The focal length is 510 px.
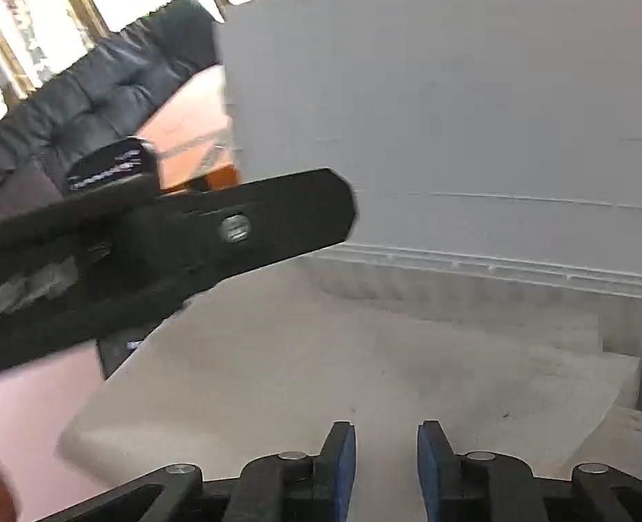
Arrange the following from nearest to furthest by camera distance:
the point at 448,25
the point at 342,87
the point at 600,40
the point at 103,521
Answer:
the point at 103,521, the point at 600,40, the point at 448,25, the point at 342,87

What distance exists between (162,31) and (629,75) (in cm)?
205.4

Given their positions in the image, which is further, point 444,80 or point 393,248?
point 393,248

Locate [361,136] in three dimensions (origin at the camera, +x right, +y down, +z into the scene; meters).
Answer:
(0.013, -0.043, 0.173)

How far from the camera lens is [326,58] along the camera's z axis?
169 mm

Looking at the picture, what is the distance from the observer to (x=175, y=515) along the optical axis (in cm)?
7.2

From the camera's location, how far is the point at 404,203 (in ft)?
0.568

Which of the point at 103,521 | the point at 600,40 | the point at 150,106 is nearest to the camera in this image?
the point at 103,521

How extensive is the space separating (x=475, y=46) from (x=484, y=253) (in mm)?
66

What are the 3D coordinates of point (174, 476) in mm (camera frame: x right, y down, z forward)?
(-27, 38, 85)

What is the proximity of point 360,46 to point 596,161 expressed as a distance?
8.3 centimetres

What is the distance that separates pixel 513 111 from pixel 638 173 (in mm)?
40

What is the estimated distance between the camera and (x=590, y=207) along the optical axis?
0.132 meters

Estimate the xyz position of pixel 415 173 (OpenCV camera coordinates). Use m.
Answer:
(0.030, -0.029, 0.166)

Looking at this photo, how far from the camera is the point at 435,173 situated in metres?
0.161

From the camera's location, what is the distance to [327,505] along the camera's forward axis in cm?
8.5

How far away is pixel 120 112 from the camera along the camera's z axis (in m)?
1.774

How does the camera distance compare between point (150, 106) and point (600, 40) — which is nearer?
point (600, 40)

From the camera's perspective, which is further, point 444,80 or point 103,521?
point 444,80

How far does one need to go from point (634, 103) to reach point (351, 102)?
0.300 ft

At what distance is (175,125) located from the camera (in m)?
0.431

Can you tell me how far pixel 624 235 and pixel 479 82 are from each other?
0.061m

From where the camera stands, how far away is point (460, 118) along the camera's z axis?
0.148 meters
